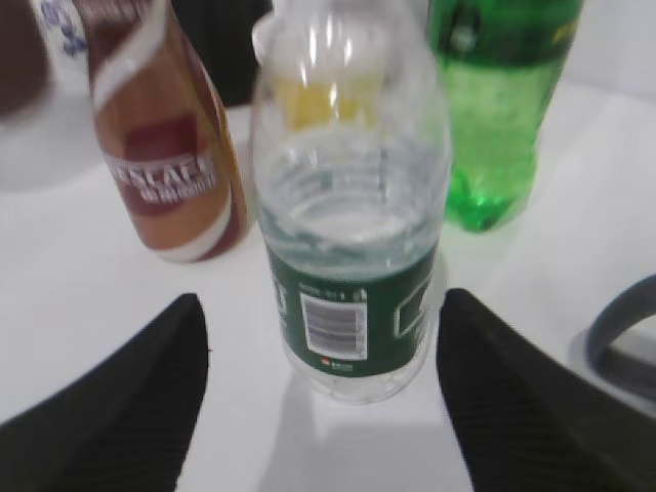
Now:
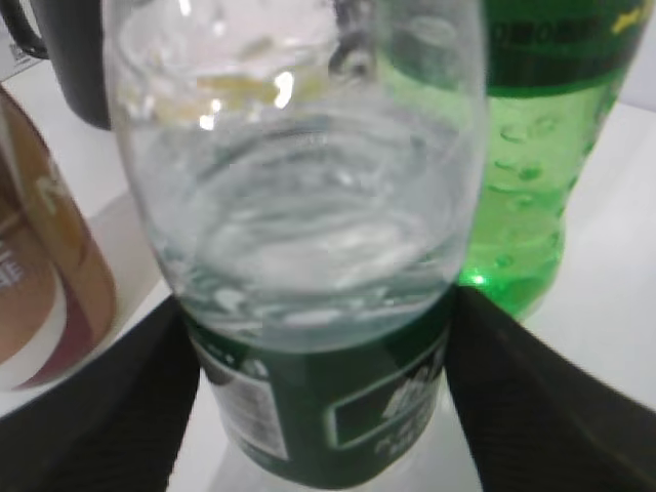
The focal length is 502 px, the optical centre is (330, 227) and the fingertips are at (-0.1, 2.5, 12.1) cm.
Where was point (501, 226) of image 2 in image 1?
[497, 152]
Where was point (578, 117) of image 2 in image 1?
[538, 83]
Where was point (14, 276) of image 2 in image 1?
[213, 181]
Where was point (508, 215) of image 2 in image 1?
[501, 145]
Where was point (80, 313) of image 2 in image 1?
[234, 215]
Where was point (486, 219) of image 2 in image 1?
[488, 149]
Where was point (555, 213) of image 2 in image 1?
[528, 143]
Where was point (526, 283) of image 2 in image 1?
[511, 195]
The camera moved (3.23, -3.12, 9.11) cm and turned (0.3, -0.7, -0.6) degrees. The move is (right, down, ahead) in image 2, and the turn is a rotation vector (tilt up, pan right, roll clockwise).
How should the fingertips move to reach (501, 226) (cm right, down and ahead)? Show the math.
Match in image 1: (497, 152)
Lens distortion: small
Corrected for the turn = (497, 152) rotated by (-0.3, 0.7, 0.6) degrees = (504, 156)
Shift in y = 156 - 226 = -70 px
Pixels from centre = 156 - 227 = -71 px
Depth = (focal length * move down - pixels from centre * move ahead) / shift = (502 * (-3.12) - (-71) * 9.11) / (-70) = (-1566.24 - (-646.81)) / (-70) = -919.43 / (-70) = 13.1 cm
Right of the camera = (x - centre x) * depth / focal length = (501 - 330) * 13.1 / 502 = 4.5 cm
Down from the camera = (y - centre y) * depth / focal length = (226 - 227) * 13.1 / 502 = 0.0 cm
From the fingertips = (right, down, depth) - fingertips = (4.5, 0.0, 13.1) - (-0.1, 2.5, 12.1) = (4.6, -2.5, 1.0) cm
Between the fingers? no
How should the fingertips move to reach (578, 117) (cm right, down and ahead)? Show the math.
Match in image 1: (538, 83)
Lens distortion: small
Corrected for the turn = (538, 83) rotated by (-0.3, 0.7, 0.6) degrees = (546, 87)
Shift in x = 546 - 578 = -32 px
Pixels from centre = 546 - 330 = 216 px
Depth = (focal length * move right - pixels from centre * move ahead) / shift = (502 * 3.23 - 216 * 9.11) / (-32) = (1621.46 - 1967.76) / (-32) = -346.3 / (-32) = 10.8 cm
Right of the camera = (x - centre x) * depth / focal length = (578 - 330) * 10.8 / 502 = 5.3 cm
Down from the camera = (y - centre y) * depth / focal length = (117 - 227) * 10.8 / 502 = -2.4 cm
From the fingertips = (right, down, depth) - fingertips = (5.3, -2.4, 10.8) - (-0.1, 2.5, 12.1) = (5.4, -4.9, -1.3) cm
Between the fingers? no
